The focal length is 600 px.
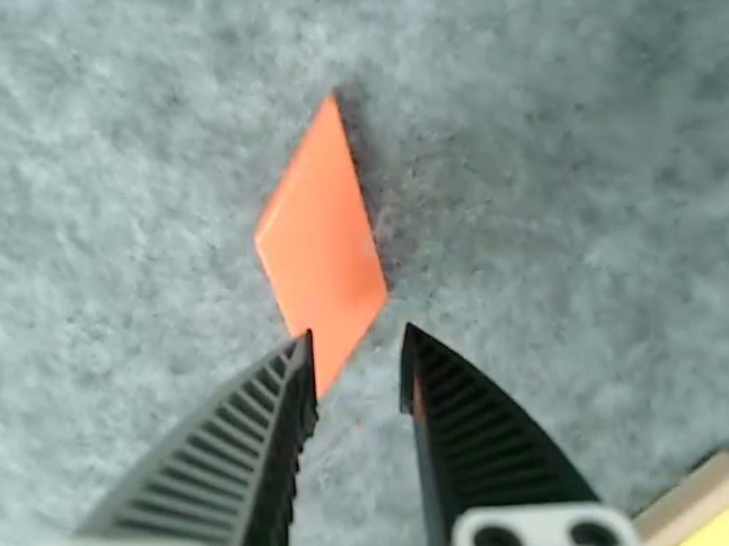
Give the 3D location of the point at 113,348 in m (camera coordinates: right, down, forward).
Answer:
(-0.069, 0.021, 0.166)

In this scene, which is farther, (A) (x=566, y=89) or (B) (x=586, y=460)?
(B) (x=586, y=460)

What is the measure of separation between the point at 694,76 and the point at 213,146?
0.111m

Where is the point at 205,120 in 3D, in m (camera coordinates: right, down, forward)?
(-0.037, -0.035, 0.138)

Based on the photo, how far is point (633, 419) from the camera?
0.186m

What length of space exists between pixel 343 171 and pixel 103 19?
0.060 metres

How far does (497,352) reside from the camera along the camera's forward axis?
0.172 m

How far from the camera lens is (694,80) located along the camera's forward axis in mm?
136

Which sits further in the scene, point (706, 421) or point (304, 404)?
point (706, 421)

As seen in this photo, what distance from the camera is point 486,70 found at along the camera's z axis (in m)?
0.133

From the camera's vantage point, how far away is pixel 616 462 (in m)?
0.193

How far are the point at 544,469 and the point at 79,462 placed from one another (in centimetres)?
15.2

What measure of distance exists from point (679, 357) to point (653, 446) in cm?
3.4

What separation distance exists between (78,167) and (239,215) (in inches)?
1.55

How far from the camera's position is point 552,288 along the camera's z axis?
0.162 meters

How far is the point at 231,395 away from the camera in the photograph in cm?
10.4

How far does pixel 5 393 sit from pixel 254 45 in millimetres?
123

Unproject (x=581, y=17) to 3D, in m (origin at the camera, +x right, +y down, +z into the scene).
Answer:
(0.046, -0.055, 0.128)

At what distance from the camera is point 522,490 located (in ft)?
0.273

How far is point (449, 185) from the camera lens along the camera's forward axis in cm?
14.7

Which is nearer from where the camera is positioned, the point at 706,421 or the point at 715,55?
the point at 715,55
